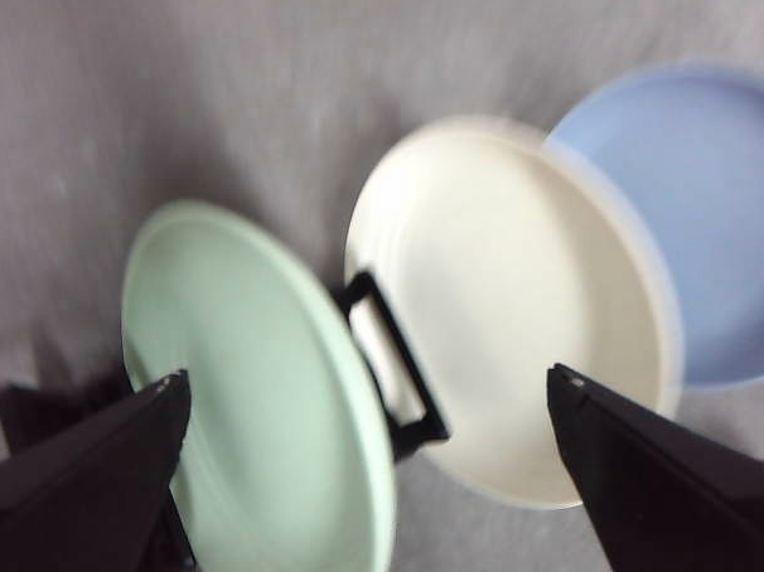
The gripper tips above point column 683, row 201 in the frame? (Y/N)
N.
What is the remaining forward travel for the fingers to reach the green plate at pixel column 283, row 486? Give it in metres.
The green plate at pixel column 283, row 486 lies ahead of the gripper tips, along the gripper axis, by 0.097 metres.
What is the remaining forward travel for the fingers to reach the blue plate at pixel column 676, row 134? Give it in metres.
The blue plate at pixel column 676, row 134 lies ahead of the gripper tips, along the gripper axis, by 0.246 metres.
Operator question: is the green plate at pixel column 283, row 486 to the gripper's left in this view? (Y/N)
Y
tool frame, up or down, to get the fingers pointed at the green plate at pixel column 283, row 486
In gripper coordinates, pointing straight at the green plate at pixel column 283, row 486 requires the gripper to move down.
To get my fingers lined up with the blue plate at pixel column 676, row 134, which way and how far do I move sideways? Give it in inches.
Relative to the jaws, the side-to-side position of the blue plate at pixel column 676, row 134 is 7.4 inches right.
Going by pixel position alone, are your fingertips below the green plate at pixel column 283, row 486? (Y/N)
N.
